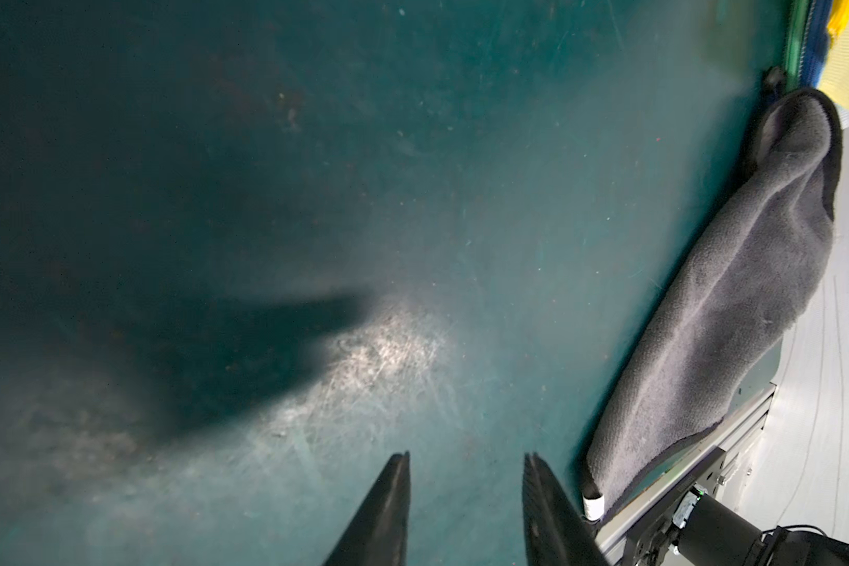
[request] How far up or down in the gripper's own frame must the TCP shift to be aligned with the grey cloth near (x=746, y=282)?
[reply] down 29 mm
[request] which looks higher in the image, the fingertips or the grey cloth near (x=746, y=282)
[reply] the grey cloth near (x=746, y=282)
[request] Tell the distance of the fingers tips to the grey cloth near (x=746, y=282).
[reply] 269 mm
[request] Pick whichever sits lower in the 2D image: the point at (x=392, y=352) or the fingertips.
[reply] the fingertips
